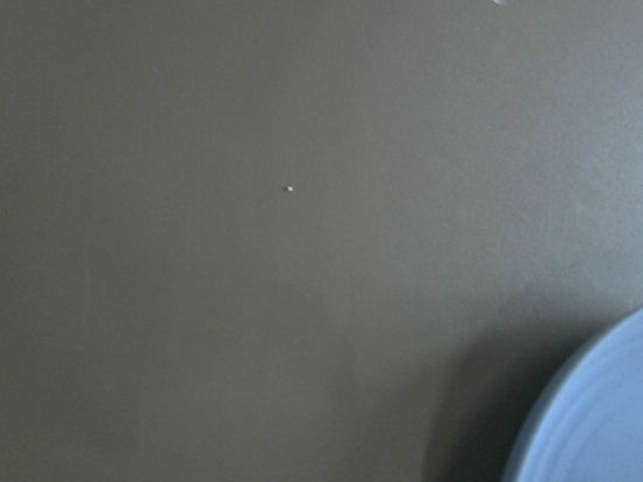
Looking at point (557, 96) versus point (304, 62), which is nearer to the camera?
point (304, 62)

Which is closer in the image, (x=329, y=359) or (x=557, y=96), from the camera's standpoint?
(x=329, y=359)

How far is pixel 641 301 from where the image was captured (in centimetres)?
24.3

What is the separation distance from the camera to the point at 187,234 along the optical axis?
0.19 metres

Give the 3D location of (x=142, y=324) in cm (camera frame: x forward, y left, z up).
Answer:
(18.5, 6.0, -2.8)

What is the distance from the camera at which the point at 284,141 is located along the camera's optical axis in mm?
203

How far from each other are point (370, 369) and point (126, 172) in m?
0.11

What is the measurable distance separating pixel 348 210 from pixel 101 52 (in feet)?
0.34

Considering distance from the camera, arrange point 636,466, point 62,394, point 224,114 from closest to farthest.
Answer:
point 62,394, point 224,114, point 636,466

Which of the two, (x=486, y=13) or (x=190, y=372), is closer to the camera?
(x=190, y=372)

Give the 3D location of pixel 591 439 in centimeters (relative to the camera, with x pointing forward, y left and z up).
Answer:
(22.3, -11.2, -8.3)

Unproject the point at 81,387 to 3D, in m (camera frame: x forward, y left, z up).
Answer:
(0.178, 0.078, -0.048)

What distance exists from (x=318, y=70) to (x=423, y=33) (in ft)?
0.17

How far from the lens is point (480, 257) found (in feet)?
0.73

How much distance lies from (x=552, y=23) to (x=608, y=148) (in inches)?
2.45

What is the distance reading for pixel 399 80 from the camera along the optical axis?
0.716ft

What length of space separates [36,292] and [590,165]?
0.749ft

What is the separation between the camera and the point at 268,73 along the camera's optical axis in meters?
0.20

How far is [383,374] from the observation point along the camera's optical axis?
20.6 centimetres

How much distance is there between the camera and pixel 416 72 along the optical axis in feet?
0.72

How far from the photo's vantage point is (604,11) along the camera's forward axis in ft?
0.82

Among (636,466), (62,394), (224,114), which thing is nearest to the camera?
(62,394)

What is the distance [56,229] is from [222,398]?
3.13 inches
